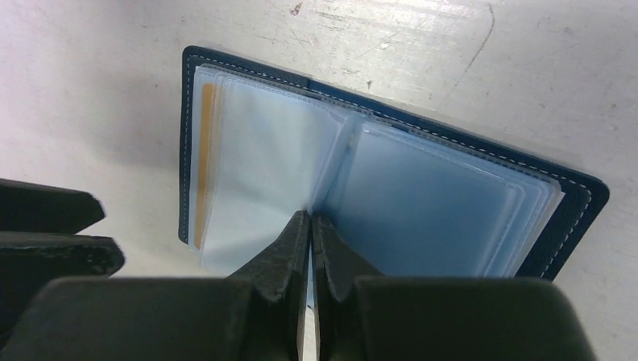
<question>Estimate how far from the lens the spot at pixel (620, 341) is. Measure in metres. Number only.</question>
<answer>0.119</answer>
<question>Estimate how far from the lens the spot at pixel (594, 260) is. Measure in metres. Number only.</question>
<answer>0.114</answer>
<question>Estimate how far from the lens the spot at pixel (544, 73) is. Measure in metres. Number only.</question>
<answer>0.102</answer>
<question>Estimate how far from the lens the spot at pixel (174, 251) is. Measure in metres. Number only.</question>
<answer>0.205</answer>
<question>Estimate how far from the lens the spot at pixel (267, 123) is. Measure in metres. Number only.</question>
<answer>0.143</answer>
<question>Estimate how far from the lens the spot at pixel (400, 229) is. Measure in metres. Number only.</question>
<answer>0.132</answer>
